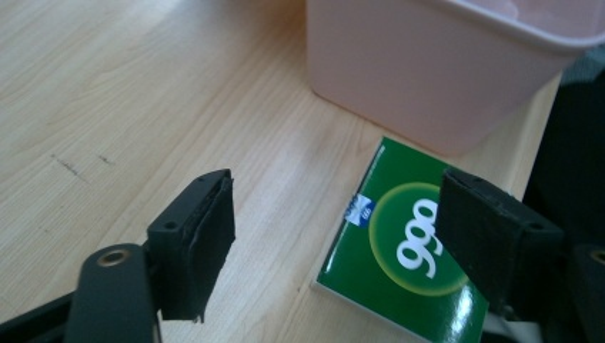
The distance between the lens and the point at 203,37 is 11 inches.
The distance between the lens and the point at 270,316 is 8 inches.
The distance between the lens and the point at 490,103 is 7 inches.
